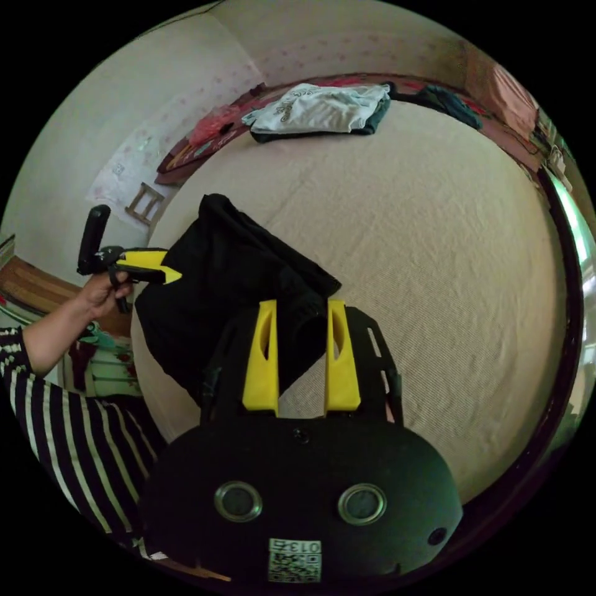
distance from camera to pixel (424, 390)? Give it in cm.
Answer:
Roughly 12.8 cm
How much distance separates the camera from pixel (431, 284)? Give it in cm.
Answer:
Roughly 14.8 cm
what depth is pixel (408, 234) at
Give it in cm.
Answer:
Roughly 16.7 cm
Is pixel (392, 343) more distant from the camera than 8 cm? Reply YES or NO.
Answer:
YES
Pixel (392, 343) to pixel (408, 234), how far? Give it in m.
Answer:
Roughly 0.123 m
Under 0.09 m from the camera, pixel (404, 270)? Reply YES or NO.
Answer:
NO
